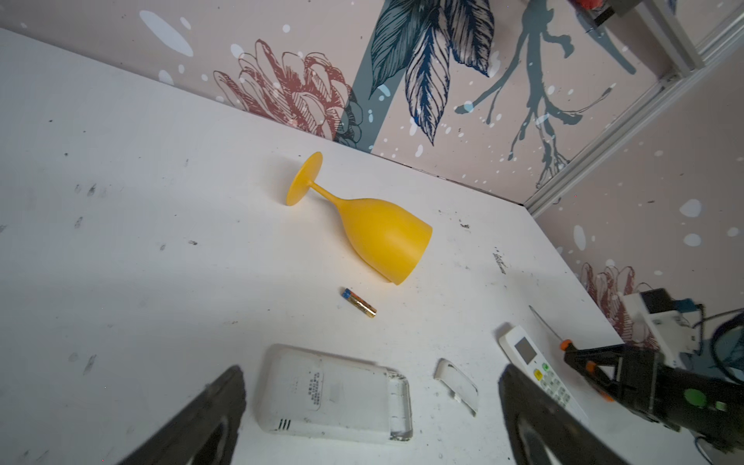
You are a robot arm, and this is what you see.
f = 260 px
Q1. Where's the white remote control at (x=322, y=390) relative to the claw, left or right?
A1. left

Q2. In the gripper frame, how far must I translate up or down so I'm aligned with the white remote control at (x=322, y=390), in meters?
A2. down 0.121 m

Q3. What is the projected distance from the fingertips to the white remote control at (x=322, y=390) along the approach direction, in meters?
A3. 0.074 m

